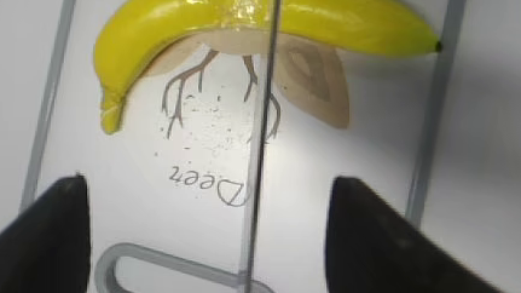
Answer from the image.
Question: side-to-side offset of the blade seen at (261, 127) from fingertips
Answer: 3.4 centimetres to the right

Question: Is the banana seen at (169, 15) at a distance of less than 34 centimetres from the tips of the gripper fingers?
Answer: yep

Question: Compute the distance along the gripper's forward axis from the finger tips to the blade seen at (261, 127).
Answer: ~19.6 centimetres

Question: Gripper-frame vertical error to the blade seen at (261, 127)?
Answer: 7.6 centimetres down

